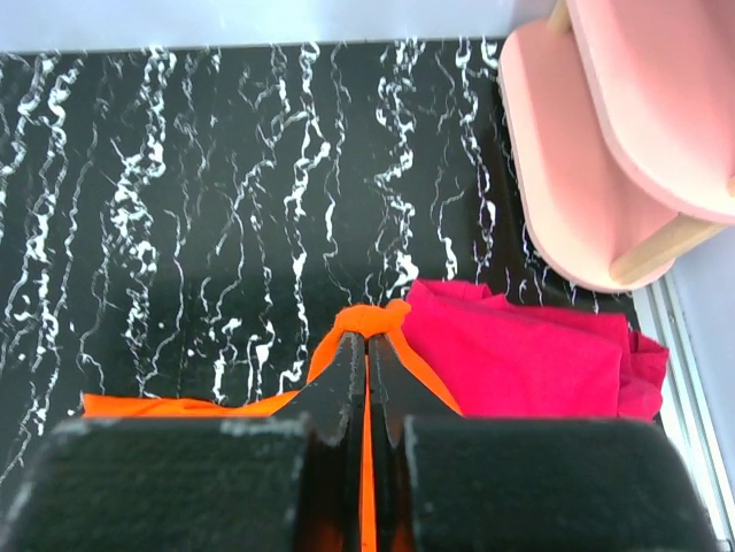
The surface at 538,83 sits 575 millimetres from the camera.
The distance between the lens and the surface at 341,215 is 549 millimetres.
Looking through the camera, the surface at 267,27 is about 618 millimetres away.
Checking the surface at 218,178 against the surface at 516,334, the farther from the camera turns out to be the surface at 218,178.
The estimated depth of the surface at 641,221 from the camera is 509 millimetres.
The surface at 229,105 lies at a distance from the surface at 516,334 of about 476 millimetres.
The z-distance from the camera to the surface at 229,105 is 607 millimetres.
